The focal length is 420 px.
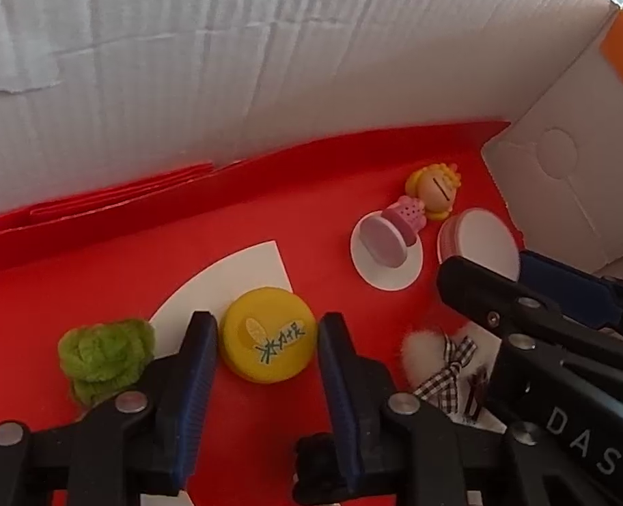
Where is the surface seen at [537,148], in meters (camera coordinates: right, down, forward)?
(0.107, -0.046, 0.172)

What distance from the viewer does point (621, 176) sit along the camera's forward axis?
5.39 inches

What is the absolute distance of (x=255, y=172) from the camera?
0.125 meters

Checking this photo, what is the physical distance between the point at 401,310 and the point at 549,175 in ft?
0.317

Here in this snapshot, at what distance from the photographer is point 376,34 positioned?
0.303ft

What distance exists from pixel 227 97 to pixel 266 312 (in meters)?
0.059

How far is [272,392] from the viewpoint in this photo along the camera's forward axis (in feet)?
0.415

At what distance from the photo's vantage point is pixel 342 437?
79 millimetres

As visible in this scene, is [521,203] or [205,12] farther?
[521,203]

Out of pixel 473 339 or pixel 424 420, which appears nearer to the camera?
pixel 424 420

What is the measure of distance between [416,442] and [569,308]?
107mm

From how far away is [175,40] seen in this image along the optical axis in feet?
0.235

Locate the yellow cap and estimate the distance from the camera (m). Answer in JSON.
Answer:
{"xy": [266, 346], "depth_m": 0.112}

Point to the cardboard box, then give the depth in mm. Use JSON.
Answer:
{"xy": [198, 18], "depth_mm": 69}

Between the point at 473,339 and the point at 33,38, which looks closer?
the point at 33,38

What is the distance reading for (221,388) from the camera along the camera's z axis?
0.122 meters

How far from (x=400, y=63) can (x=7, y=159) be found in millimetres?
104

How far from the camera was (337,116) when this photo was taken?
0.119m

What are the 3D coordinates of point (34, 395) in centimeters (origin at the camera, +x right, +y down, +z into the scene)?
(-8.0, 4.4, 9.9)
